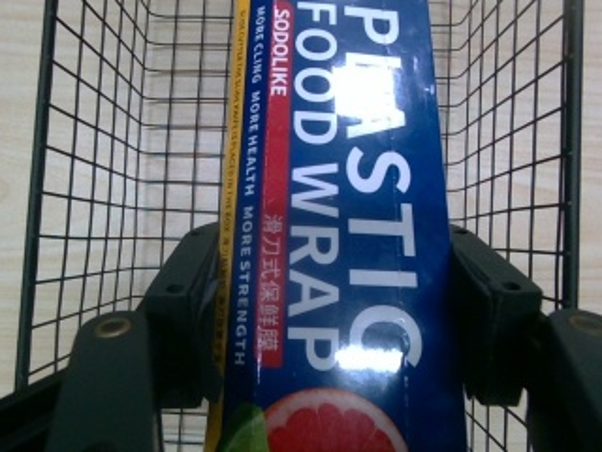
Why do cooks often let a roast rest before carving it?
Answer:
Resting helps the meat hold on to more of its juices when it is cut.
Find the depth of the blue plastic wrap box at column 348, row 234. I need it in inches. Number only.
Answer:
3.2
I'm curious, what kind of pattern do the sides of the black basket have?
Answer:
An open wire grid
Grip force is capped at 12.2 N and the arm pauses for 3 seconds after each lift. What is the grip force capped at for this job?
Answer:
12.2 N
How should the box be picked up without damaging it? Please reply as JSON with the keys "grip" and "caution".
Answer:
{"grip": "hold it gently by its two long sides", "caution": "avoid squeezing hard enough to crush the cardboard"}
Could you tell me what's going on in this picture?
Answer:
Two black gripper fingers are on either side of a blue box of plastic food wrap, with a black wire basket around it.
